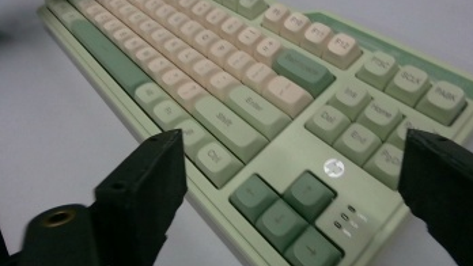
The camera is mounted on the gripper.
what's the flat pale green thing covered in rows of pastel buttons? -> A computer keyboard
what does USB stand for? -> Universal Serial Bus
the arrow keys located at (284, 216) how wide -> approximately 0.6 inches
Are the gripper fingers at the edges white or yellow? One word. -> Black
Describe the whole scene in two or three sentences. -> A keyboard with green, cream and peach keys sits at an angle on a plain pale surface. Dark, blurry gripper fingers come in at the lower left and right edges of the view.
